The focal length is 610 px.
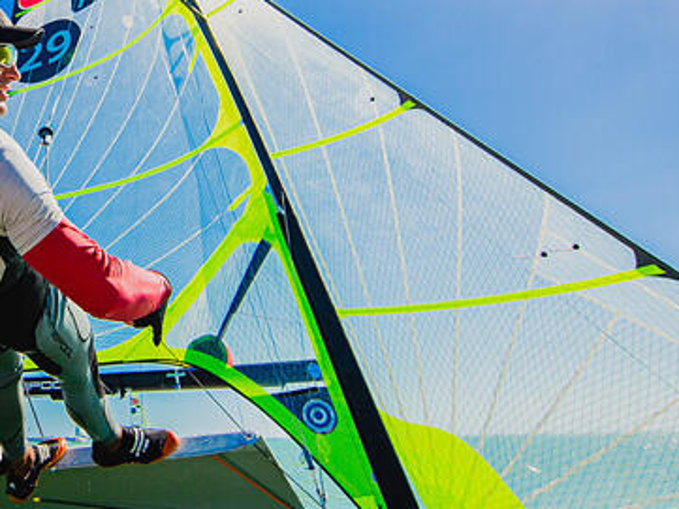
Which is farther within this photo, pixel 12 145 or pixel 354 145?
pixel 354 145

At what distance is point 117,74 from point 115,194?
1256mm

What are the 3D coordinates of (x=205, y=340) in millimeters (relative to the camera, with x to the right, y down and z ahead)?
(-924, 584, 4062)

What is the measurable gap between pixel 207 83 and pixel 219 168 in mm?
792

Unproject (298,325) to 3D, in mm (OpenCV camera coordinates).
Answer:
(-293, 464, 3997)

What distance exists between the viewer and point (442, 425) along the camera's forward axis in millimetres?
3820

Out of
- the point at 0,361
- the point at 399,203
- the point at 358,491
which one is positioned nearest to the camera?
the point at 0,361

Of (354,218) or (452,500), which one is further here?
(354,218)

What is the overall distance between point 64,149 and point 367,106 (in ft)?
10.3

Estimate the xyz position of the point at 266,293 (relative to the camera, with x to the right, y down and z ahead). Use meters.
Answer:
(-0.52, 0.27, 4.13)

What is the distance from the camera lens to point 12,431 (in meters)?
2.02

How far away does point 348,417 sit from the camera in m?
3.69

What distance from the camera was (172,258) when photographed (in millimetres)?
4765

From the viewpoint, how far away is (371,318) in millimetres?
4218

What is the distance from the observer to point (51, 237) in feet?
4.64

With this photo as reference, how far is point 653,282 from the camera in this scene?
142 inches

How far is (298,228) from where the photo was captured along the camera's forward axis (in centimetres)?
403

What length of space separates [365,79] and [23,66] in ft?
14.0

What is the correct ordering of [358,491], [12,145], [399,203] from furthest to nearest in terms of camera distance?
[399,203], [358,491], [12,145]

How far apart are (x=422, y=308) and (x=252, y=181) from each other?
1.48m

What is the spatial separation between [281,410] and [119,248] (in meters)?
2.35

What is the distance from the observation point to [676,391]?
11.4ft
